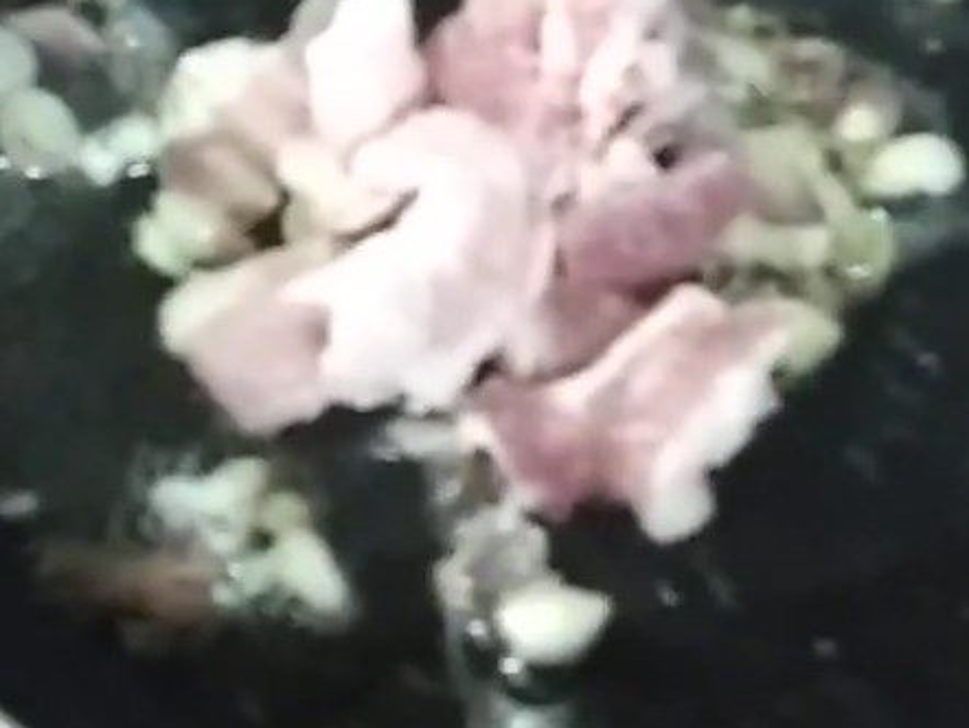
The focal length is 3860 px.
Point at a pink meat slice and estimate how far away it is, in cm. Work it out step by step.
Location: (641, 415)
Endpoints: (507, 476), (785, 345)
Size in pixels = sqrt((785 - 507)^2 + (476 - 345)^2) = 307 px
Real size ≈ 4.1 cm
Depth = focal length * real size / size in pixels = 3860 * 4.1 / 307 = 51.6 cm
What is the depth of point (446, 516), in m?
0.517
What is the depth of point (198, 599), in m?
0.503
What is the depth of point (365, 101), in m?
0.538
